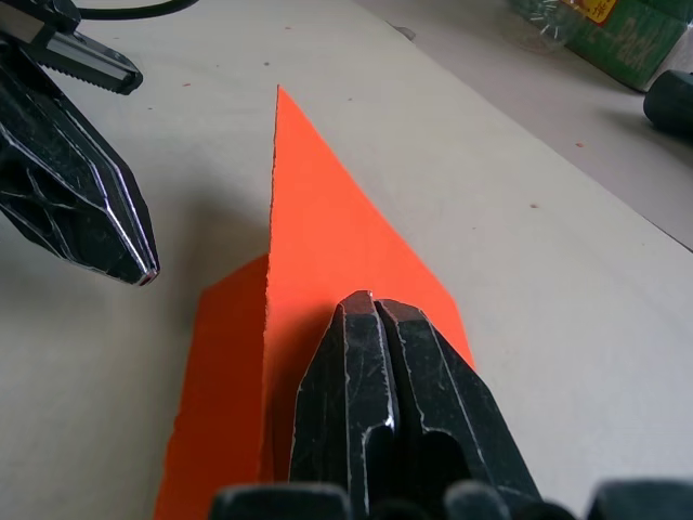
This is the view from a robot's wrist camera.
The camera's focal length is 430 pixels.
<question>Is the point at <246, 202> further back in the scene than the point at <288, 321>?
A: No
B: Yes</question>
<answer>B: Yes</answer>
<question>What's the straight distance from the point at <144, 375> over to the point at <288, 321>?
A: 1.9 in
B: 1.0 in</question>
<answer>A: 1.9 in</answer>
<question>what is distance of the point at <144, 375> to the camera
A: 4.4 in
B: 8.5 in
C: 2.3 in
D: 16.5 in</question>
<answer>A: 4.4 in</answer>
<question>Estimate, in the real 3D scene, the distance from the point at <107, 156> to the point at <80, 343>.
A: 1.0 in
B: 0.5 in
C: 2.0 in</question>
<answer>C: 2.0 in</answer>
